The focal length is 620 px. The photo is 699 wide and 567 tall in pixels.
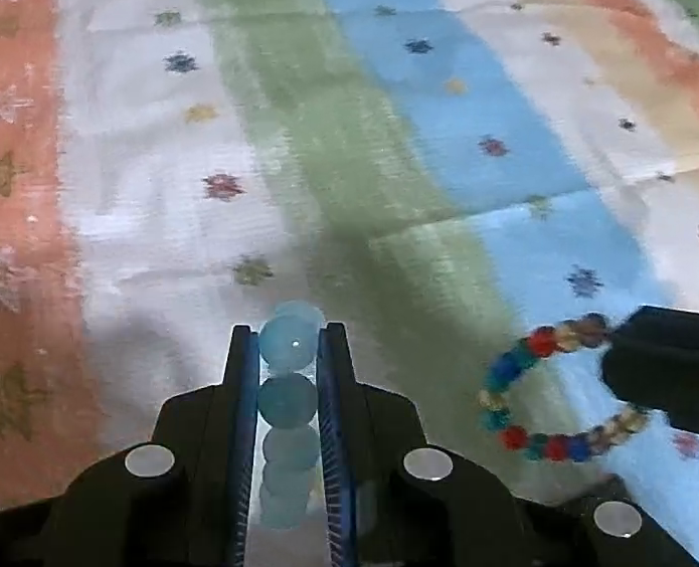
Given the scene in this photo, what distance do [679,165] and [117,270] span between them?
432mm

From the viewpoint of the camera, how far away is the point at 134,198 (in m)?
0.322

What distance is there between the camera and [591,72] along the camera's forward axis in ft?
1.657

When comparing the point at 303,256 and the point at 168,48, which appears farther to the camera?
the point at 168,48

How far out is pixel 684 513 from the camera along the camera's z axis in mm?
279

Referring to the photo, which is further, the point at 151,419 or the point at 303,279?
the point at 303,279

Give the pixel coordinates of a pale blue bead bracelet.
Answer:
(289, 402)

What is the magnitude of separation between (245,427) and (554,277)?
29.9 cm

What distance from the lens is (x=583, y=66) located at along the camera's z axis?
507 mm

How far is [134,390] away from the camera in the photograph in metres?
0.262

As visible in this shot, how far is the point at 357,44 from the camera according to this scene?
0.453 metres

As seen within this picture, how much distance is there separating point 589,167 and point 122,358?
1.123 ft

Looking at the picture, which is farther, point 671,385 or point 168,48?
point 168,48

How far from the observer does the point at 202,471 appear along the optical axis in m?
0.083

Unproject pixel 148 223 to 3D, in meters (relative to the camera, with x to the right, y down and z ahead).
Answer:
(-0.107, -0.031, 0.316)

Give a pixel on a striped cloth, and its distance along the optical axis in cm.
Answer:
(327,95), 40.7 cm

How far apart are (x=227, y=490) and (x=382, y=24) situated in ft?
1.525

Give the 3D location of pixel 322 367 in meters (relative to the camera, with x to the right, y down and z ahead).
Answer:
(-0.005, 0.016, 0.114)

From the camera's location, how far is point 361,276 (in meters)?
0.330
